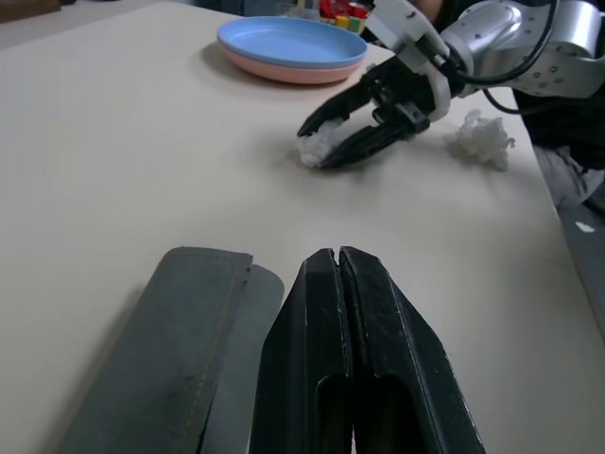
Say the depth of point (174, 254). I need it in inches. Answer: 7.3 in.
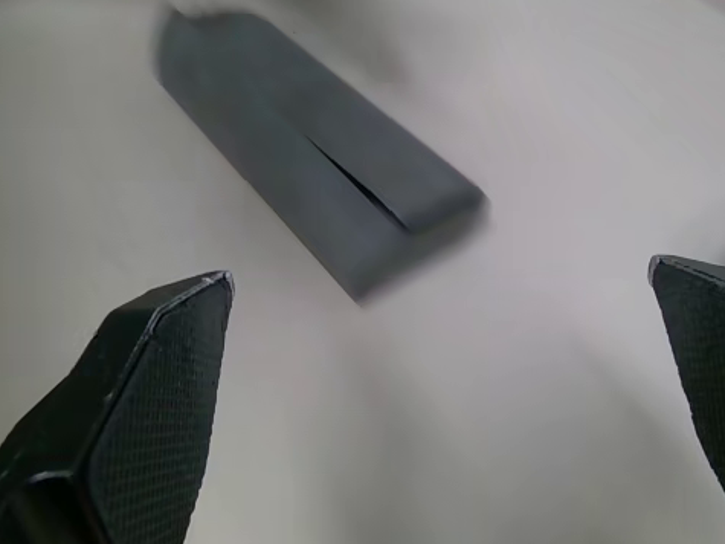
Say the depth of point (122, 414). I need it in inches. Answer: 2.5 in.
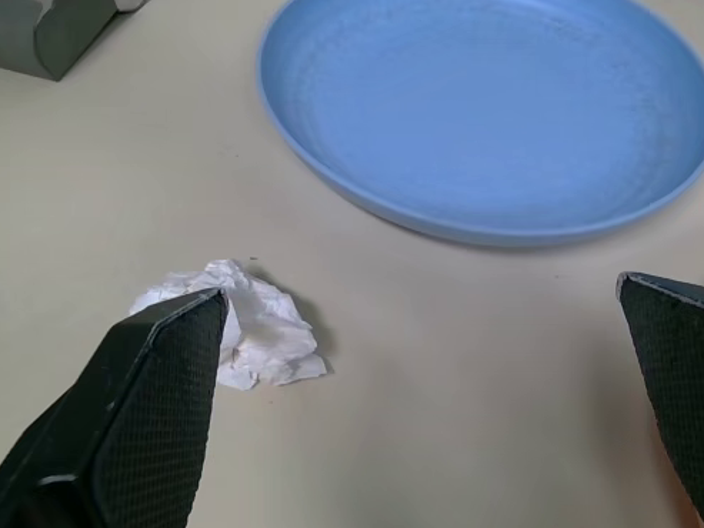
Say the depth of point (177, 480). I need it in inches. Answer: 3.0 in.
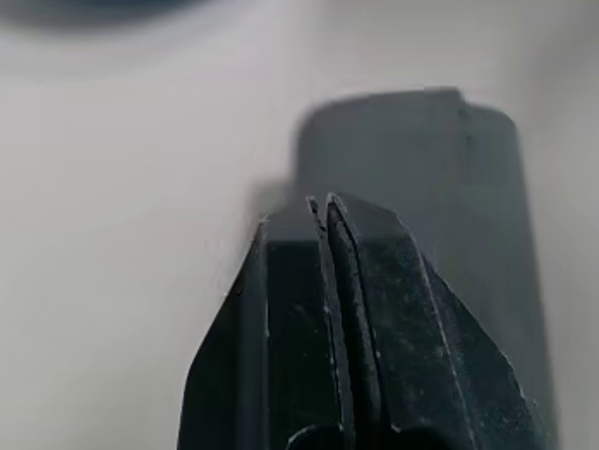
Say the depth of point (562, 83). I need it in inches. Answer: 8.5 in.
